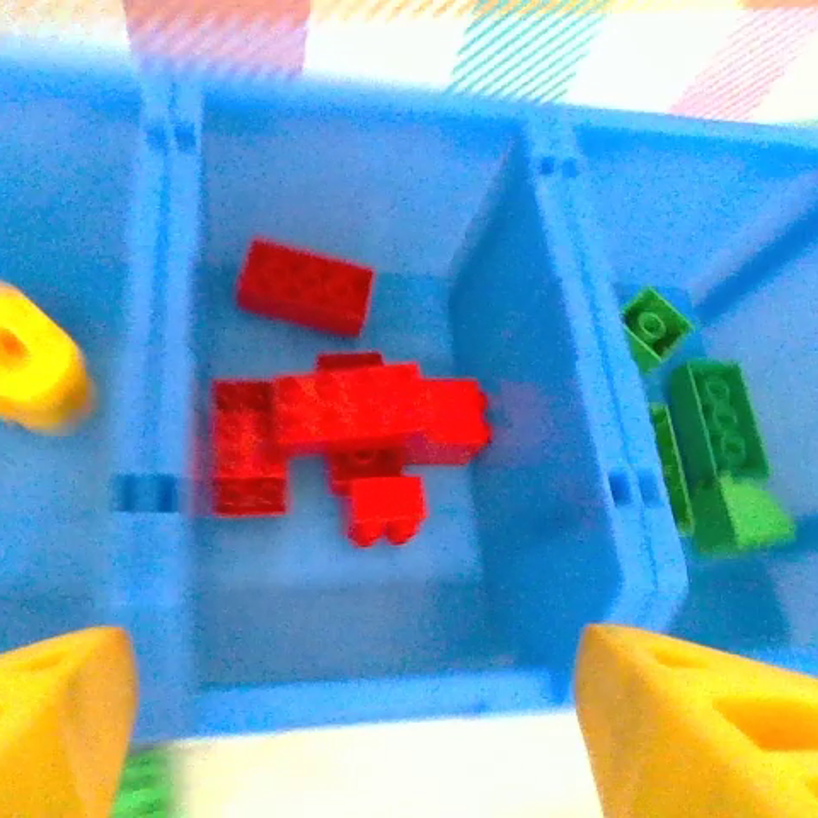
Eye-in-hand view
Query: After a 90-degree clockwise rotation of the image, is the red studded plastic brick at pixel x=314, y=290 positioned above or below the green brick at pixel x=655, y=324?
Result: Above
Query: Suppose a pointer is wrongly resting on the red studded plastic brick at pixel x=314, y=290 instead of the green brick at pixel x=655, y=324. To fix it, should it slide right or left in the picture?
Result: Right
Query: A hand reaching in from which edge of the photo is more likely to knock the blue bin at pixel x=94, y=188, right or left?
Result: Left
